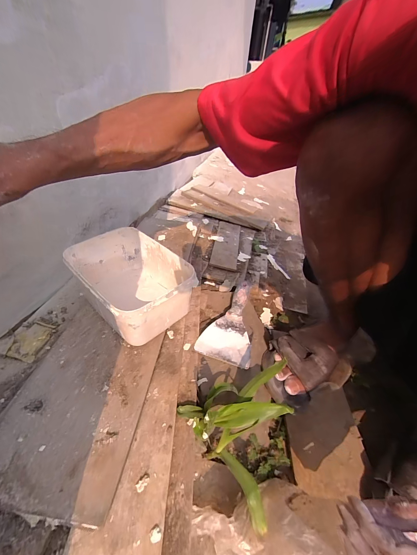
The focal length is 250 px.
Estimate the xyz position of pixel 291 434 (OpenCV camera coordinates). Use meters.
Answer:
(0.133, 0.253, 0.395)

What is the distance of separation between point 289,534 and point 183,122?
48.0 centimetres

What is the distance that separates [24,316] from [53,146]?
1.022 feet

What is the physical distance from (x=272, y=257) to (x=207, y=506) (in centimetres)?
63.5

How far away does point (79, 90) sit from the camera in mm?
423

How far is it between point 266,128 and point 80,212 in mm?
405

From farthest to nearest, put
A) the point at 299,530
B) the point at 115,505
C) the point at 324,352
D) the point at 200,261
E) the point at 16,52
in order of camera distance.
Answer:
1. the point at 200,261
2. the point at 324,352
3. the point at 16,52
4. the point at 299,530
5. the point at 115,505

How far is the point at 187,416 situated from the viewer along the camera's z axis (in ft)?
1.074

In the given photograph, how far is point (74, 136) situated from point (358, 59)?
0.249m

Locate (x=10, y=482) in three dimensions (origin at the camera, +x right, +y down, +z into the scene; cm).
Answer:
(-19.6, 20.2, 24.3)

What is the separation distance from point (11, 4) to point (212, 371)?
558 mm

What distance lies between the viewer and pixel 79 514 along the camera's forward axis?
23.0 cm

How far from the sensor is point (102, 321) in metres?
0.397

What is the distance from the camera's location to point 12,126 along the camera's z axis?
0.326m

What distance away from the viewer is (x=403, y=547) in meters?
0.189

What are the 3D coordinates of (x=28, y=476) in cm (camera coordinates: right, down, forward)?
(-18.0, 20.0, 24.7)

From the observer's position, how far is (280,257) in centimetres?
80.8

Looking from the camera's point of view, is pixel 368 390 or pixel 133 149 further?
pixel 368 390

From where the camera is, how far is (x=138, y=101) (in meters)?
0.266

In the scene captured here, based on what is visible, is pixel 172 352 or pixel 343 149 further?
pixel 172 352

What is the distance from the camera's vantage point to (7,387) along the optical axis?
0.331 meters

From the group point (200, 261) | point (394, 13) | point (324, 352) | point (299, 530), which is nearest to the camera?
point (394, 13)
